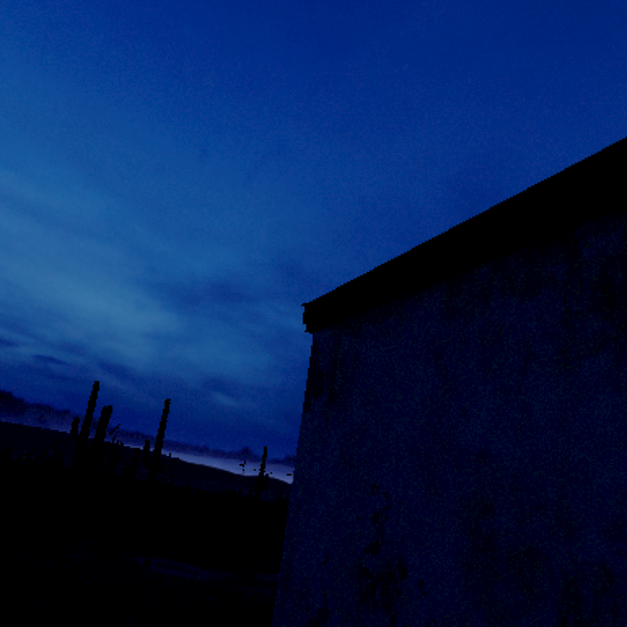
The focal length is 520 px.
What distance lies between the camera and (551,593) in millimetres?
2079

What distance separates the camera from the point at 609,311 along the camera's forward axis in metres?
2.24

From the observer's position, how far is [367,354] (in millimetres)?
3781

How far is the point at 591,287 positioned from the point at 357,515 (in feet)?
6.43

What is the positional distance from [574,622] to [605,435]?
717mm

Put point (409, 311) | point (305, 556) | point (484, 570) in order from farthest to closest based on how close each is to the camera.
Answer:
point (305, 556) → point (409, 311) → point (484, 570)

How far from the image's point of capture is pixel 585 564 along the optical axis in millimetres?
2002

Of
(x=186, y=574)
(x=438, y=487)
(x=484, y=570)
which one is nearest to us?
(x=484, y=570)

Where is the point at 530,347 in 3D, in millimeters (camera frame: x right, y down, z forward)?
(1018, 177, 2537)

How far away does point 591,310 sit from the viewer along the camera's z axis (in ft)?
7.59

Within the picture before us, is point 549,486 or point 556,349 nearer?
point 549,486

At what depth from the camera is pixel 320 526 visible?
145 inches

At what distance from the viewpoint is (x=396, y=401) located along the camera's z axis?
10.9ft

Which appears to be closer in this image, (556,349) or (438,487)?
(556,349)

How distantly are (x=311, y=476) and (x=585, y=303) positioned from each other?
2.41 meters

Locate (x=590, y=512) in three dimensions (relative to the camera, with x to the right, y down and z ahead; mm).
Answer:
(1066, 780, 2047)

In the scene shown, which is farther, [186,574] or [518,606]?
[186,574]

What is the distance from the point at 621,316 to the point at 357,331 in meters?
2.02

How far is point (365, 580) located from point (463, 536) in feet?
2.81

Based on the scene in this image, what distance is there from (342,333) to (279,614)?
87.6 inches

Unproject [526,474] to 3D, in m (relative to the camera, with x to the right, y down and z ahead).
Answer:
(0.94, 0.73, 2.34)

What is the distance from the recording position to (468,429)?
2.72 m

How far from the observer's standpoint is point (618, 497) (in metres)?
1.98
